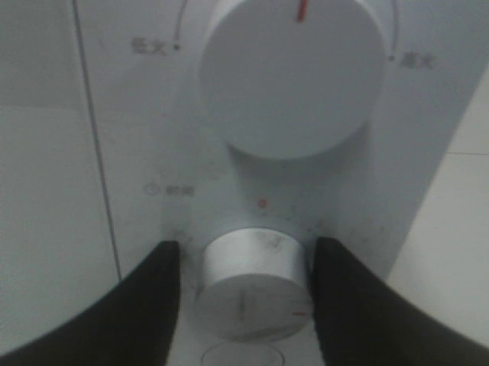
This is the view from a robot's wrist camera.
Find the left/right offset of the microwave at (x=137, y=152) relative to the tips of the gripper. Around 29 mm to the left.
